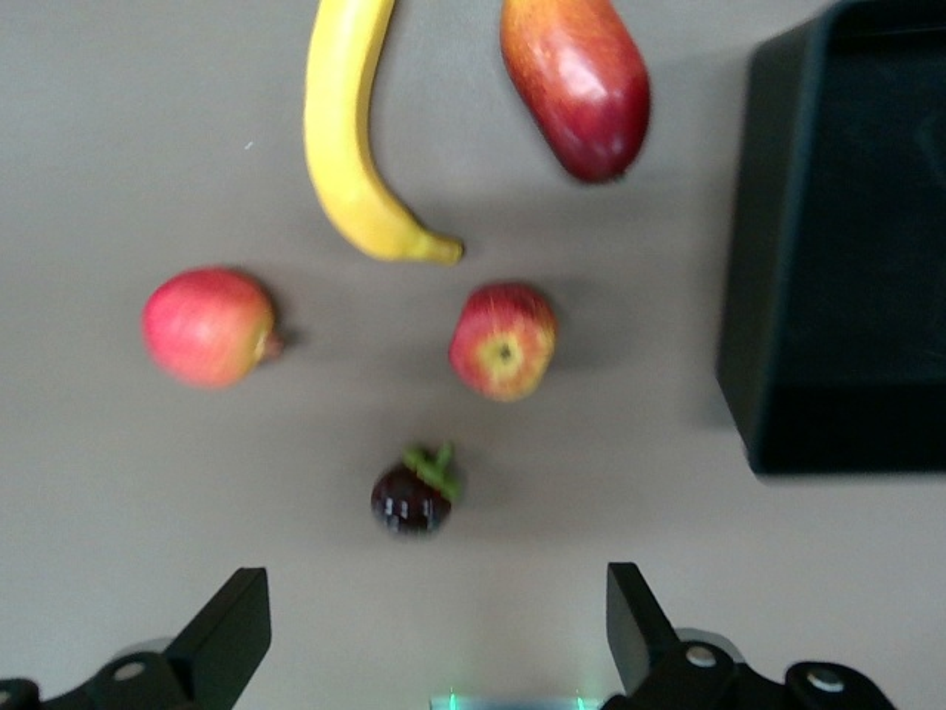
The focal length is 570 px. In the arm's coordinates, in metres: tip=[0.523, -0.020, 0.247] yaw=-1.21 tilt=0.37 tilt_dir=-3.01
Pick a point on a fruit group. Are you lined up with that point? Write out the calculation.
Fruit group: at (507, 326)
Going straight down, the gripper lands at: (487, 319)
Offset right in the image ≈ 0.013 m
Offset up in the image ≈ -0.004 m
Image right, in the arm's axes = (cos(yaw), sin(yaw)) = (cos(-1.21), sin(-1.21)) = (0.353, -0.936)
Image up, in the arm's axes = (-sin(yaw), cos(yaw)) = (0.936, 0.353)
Move = offset right × image right + offset up × image up = 0.013 × (0.353, -0.936) + (-0.004) × (0.936, 0.353) = (0.001, -0.014) m
Target = tip + move = (0.523, -0.020) + (0.001, -0.014) = (0.524, -0.034) m
Distance to move = √(0.001² + (-0.014)²) = 0.014 m
Lined up (within 0.02 m)? 0.014 < 0.02, so yes
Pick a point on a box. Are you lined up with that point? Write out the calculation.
Box: at (832, 361)
Going straight down, the gripper lands at: (487, 319)
Offset right in the image ≈ 0.239 m
Offset up in the image ≈ -0.051 m
Image right, in the arm's axes = (cos(yaw), sin(yaw)) = (cos(-1.21), sin(-1.21)) = (0.353, -0.936)
Image up, in the arm's axes = (-sin(yaw), cos(yaw)) = (0.936, 0.353)
Move = offset right × image right + offset up × image up = 0.239 × (0.353, -0.936) + (-0.051) × (0.936, 0.353) = (0.037, -0.242) m
Target = tip + move = (0.523, -0.020) + (0.037, -0.242) = (0.560, -0.262) m
Distance to move = √(0.037² + (-0.242)²) = 0.245 m
Lined up (within 0.02 m)? 0.245 ≥ 0.02, so no
